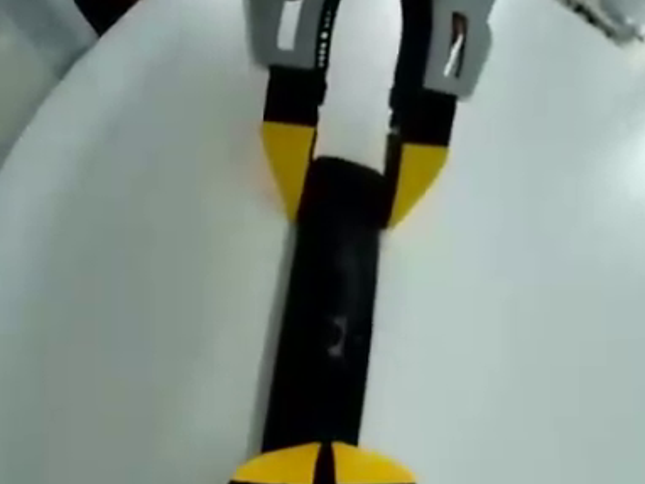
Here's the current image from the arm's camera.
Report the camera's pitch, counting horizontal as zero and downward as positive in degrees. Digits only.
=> 65
